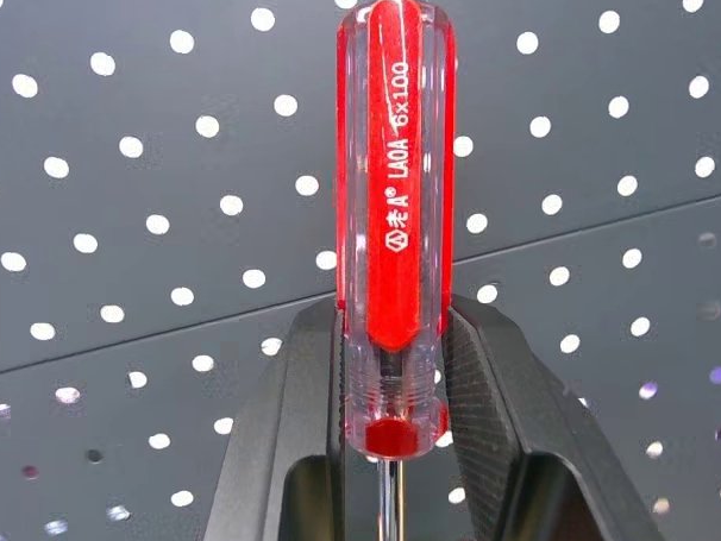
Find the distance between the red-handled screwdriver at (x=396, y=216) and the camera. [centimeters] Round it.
The red-handled screwdriver at (x=396, y=216) sits about 9 cm away.

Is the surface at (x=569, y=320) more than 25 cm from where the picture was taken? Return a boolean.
false

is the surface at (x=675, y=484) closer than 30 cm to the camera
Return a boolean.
true

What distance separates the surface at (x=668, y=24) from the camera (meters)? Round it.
The camera is 0.13 m from the surface at (x=668, y=24).

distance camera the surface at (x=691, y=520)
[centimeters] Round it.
It's about 17 cm away.

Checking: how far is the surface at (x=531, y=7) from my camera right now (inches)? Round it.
That's 5 in.

